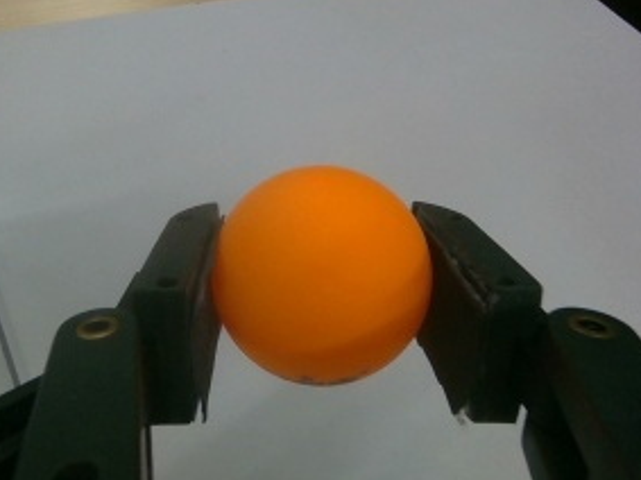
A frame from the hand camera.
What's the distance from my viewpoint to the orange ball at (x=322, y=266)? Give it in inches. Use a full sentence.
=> The estimated depth of the orange ball at (x=322, y=266) from the camera is 2.7 inches.
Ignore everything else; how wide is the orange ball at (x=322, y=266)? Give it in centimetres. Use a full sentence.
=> The real width of the orange ball at (x=322, y=266) is roughly 3.4 centimetres.
